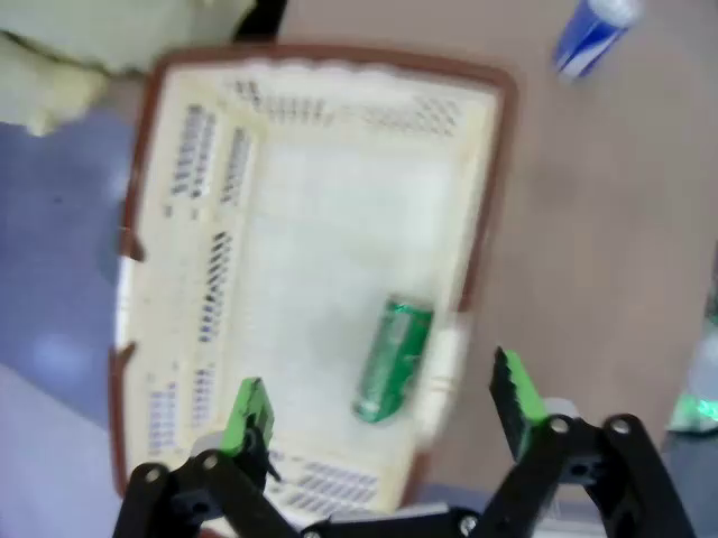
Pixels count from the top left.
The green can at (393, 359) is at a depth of 39.5 cm.
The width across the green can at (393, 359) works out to 5.6 cm.
